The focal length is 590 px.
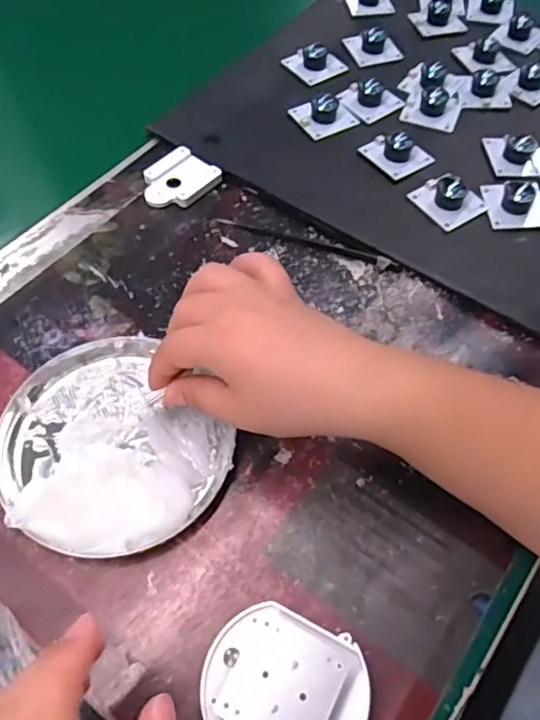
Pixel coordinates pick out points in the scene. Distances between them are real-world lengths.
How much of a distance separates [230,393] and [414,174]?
10.46 inches

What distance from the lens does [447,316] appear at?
15.28 inches

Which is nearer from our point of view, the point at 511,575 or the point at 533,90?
the point at 511,575

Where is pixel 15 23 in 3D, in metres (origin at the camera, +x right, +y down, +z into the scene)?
(-0.345, -0.454, 0.815)

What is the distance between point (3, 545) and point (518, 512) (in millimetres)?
261

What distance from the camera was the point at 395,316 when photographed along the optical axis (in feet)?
1.280

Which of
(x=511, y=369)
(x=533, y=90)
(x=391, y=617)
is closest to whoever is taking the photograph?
(x=391, y=617)

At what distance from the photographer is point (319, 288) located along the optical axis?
15.80 inches

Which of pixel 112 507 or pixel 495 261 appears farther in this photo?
pixel 495 261

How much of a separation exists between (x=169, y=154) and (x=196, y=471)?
0.256 m

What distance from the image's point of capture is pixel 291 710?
9.19 inches

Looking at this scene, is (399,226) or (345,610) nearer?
(345,610)

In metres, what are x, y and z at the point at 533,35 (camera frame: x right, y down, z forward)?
(0.251, -0.309, 0.567)

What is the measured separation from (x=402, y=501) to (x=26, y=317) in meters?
0.261

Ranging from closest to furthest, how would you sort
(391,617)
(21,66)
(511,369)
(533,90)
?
1. (391,617)
2. (511,369)
3. (533,90)
4. (21,66)

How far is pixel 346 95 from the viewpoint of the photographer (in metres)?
0.498

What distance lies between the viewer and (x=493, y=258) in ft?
1.339

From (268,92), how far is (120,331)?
10.01 inches

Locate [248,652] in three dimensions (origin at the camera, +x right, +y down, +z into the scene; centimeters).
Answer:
(-0.9, 12.2, 24.5)

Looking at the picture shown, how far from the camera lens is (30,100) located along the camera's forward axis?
2.914ft

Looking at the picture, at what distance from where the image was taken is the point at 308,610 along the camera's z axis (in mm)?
293

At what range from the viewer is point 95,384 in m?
0.360

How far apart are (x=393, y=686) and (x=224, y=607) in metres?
0.088
